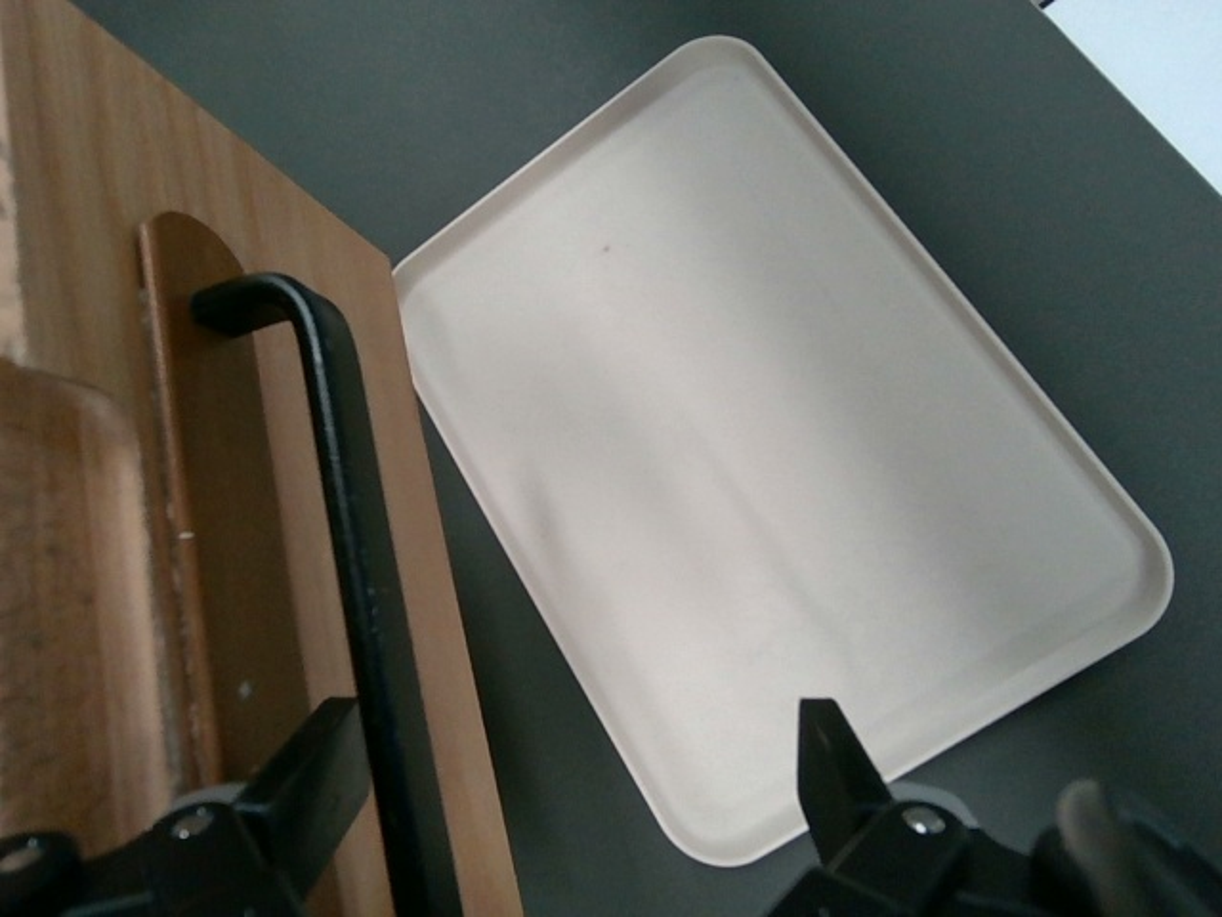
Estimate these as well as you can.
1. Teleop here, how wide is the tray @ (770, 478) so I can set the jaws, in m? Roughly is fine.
0.27 m
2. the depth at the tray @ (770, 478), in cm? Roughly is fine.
38 cm
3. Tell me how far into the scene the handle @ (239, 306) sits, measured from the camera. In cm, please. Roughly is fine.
15 cm
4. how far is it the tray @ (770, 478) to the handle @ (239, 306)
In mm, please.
282 mm
